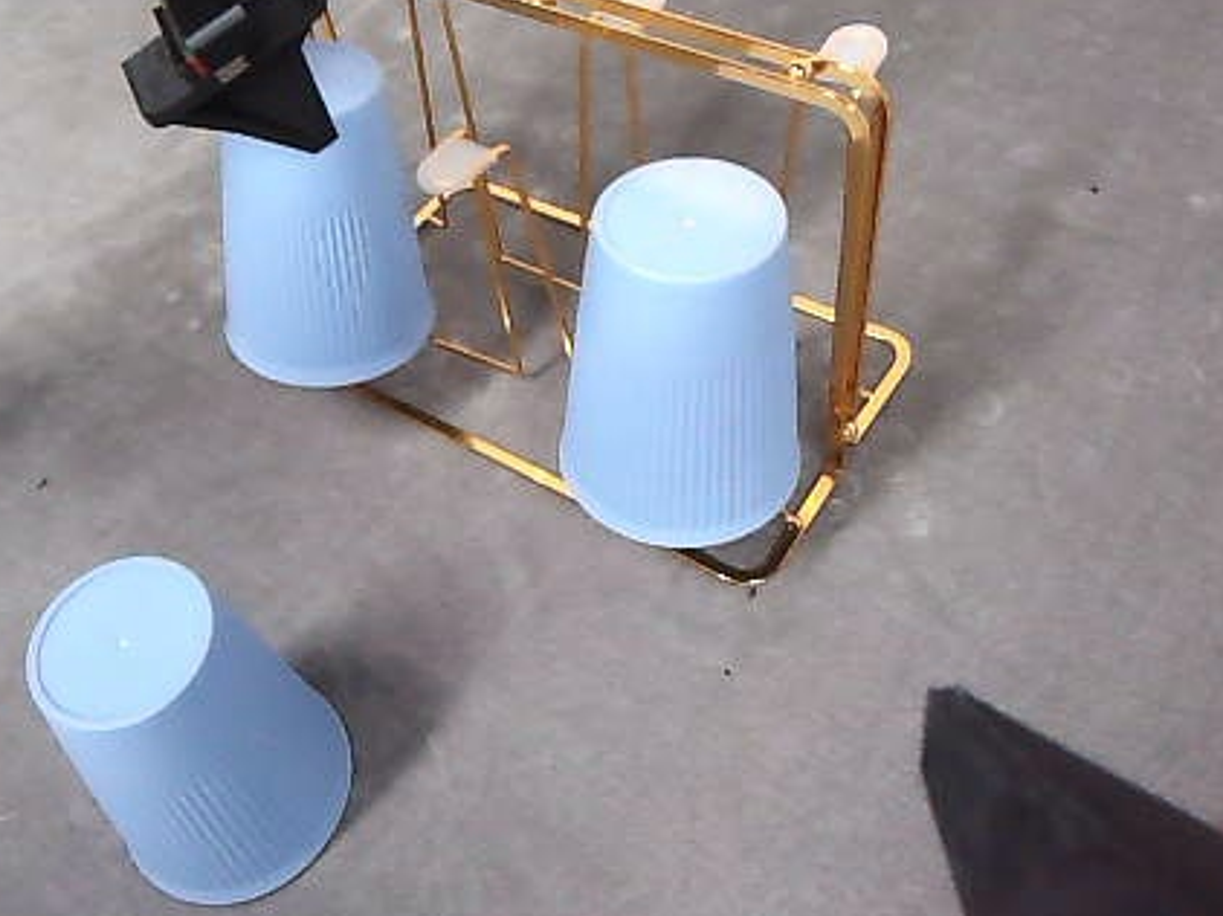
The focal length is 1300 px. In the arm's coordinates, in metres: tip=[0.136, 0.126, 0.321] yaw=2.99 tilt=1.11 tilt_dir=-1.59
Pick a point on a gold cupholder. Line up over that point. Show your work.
Gold cupholder: pixel (853, 352)
Where the gripper would land: below the picture
Error right in the picture: about 0.084 m
Error up in the picture: about 0.244 m
Picture right, in the arm's axes = (cos(yaw), sin(yaw)) = (cos(2.99), sin(2.99)) = (-0.989, 0.151)
Picture up, in the arm's axes = (-sin(yaw), cos(yaw)) = (-0.151, -0.989)
Move = error right * picture right + error up * picture up = 0.084 * (-0.989, 0.151) + 0.244 * (-0.151, -0.989) = (-0.120, -0.229) m
New position = tip + move = (0.136, 0.126) + (-0.120, -0.229) = (0.016, -0.103) m
Distance to move = sqrt((-0.120)^2 + (-0.229)^2) = 0.259 m
Lined up before the move (within 0.02 m)? 0.259 >= 0.02, so no
